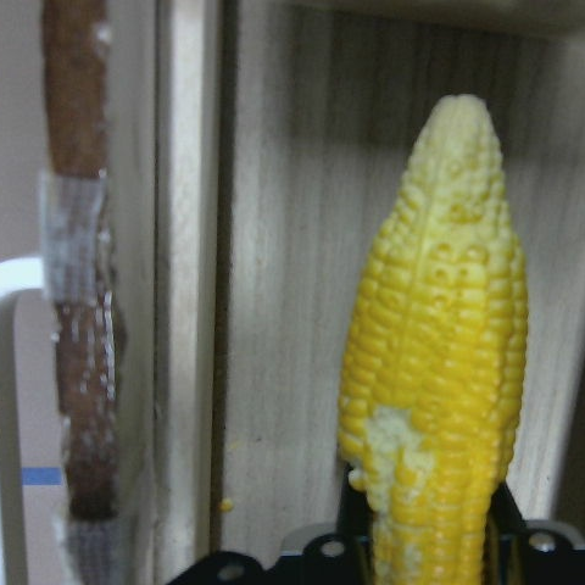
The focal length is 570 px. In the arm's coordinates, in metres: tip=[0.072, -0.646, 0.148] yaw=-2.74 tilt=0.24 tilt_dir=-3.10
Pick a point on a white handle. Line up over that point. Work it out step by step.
White handle: at (20, 274)
Going straight down, the gripper lands at: (420, 497)
Offset right in the picture ~ -0.093 m
Offset up in the picture ~ 0.069 m
Picture right, in the arm's axes = (cos(yaw), sin(yaw)) = (cos(-2.74), sin(-2.74)) = (-0.920, -0.391)
Picture up, in the arm's axes = (-sin(yaw), cos(yaw)) = (0.391, -0.920)
Move = offset right * picture right + offset up * picture up = -0.093 * (-0.920, -0.391) + 0.069 * (0.391, -0.920) = (0.113, -0.027) m
New position = tip + move = (0.072, -0.646) + (0.113, -0.027) = (0.185, -0.673) m
Length of the move = sqrt(0.113**2 + (-0.027)**2) = 0.116 m
Lined up already (within 0.02 m)? 0.116 >= 0.02, so no
